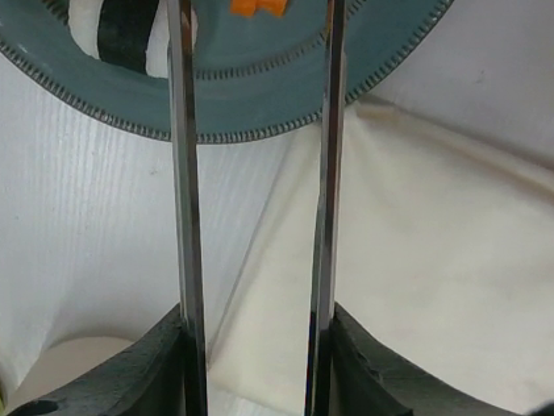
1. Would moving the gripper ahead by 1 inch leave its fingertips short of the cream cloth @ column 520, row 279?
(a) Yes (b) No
a
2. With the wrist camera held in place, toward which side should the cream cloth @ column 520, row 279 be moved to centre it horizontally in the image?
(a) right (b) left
b
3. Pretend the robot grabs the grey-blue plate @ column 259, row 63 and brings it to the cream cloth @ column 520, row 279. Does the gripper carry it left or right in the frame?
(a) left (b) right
b
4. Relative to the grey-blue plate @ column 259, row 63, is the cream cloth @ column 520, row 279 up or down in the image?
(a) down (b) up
a
